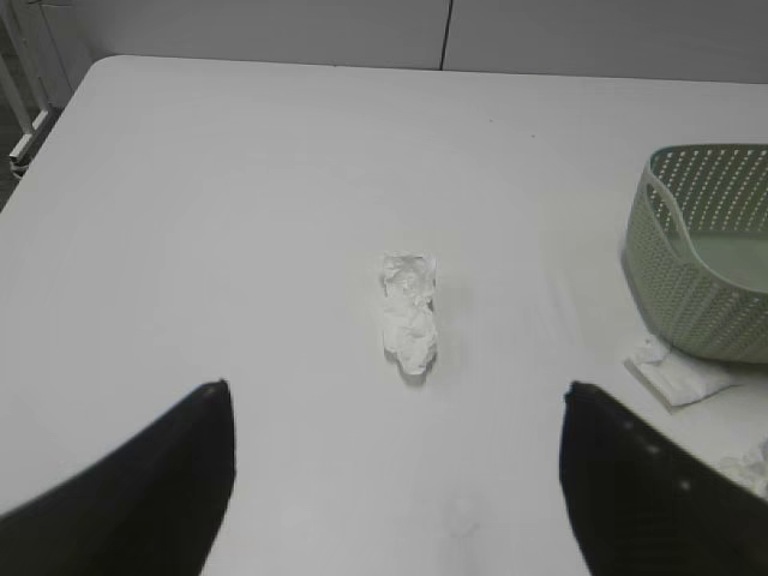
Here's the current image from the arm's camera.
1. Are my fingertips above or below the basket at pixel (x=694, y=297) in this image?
In the image, the fingertips are below the basket at pixel (x=694, y=297).
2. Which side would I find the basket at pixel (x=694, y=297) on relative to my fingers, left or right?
Right, judging by the image.
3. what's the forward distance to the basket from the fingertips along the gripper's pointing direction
260 mm more.
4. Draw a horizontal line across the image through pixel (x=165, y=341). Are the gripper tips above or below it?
In the image, the gripper tips are below pixel (x=165, y=341).
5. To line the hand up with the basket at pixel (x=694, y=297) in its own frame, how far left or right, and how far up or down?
It's 198 mm to the right and 80 mm down in the gripper's frame.
